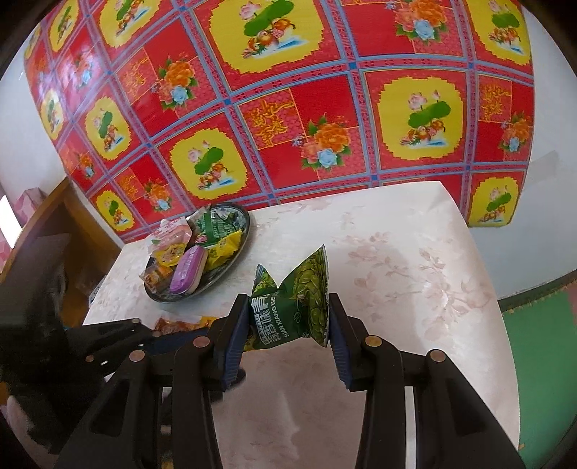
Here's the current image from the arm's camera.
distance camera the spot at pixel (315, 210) Depth: 26.3 centimetres.
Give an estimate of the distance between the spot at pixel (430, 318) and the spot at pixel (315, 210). The distance is about 17.7 centimetres.
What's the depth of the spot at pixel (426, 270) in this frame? Close to 15.8 centimetres.
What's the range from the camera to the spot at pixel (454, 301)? It's 12.9 centimetres away.
